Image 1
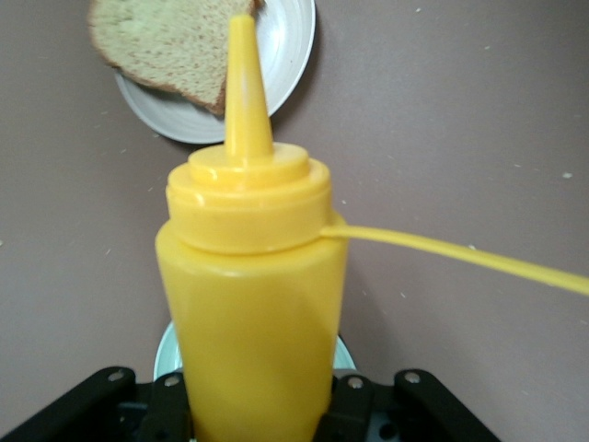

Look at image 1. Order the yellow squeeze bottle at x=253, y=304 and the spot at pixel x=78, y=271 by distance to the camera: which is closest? yellow squeeze bottle at x=253, y=304
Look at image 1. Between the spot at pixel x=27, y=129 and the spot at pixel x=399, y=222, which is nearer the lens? spot at pixel x=399, y=222
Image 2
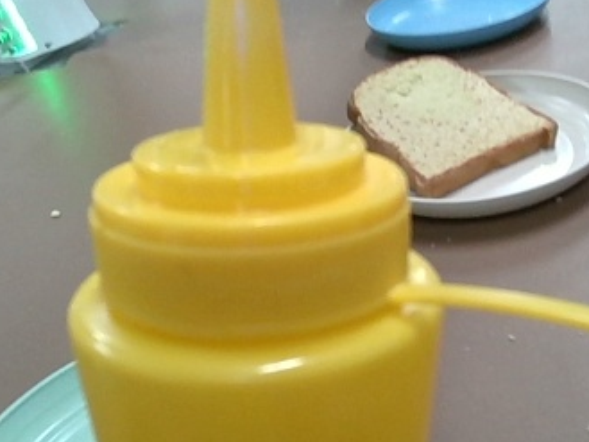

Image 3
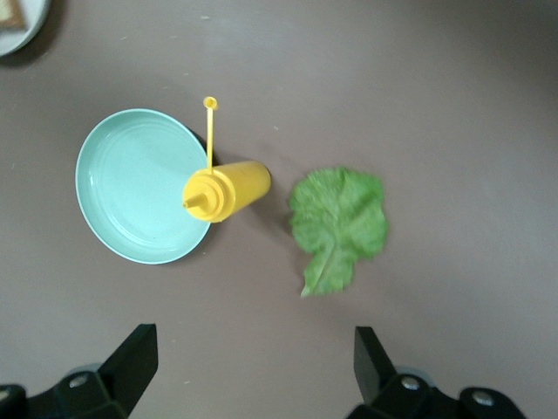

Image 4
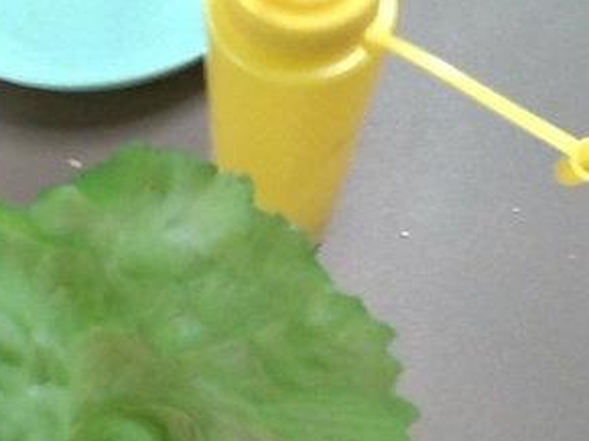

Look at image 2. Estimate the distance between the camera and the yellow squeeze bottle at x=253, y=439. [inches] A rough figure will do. 3
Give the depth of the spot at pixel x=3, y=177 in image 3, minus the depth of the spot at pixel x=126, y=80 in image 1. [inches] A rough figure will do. 6
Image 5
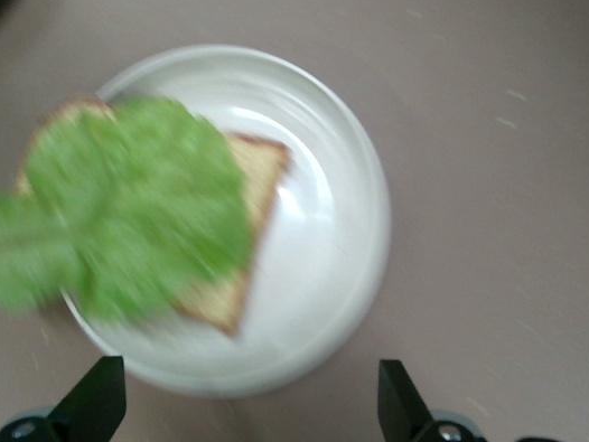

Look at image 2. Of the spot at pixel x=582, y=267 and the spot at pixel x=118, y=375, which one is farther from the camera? spot at pixel x=582, y=267
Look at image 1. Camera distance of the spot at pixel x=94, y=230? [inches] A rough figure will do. 15
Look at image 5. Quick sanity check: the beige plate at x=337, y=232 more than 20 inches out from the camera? no
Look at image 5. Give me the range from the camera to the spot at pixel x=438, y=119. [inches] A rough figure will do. 11
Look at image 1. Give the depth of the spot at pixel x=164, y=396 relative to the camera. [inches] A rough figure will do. 4
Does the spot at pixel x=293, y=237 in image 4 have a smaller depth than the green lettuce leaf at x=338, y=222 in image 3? yes
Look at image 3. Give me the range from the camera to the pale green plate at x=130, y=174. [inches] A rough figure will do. 18
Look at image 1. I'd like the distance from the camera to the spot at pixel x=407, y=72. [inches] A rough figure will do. 12
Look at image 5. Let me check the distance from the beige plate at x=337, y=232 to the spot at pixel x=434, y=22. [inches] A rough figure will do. 6
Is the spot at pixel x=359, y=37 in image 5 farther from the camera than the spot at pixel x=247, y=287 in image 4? yes
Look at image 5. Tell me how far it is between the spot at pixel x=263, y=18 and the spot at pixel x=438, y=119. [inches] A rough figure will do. 5
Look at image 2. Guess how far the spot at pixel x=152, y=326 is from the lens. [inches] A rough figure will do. 3
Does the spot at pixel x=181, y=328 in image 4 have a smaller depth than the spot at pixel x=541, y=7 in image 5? yes
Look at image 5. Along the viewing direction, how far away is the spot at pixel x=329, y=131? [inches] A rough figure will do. 10
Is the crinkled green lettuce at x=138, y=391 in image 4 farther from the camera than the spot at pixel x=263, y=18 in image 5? no
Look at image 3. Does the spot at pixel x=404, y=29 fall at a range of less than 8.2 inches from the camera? no
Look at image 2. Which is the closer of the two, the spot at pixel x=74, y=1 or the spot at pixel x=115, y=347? spot at pixel x=115, y=347
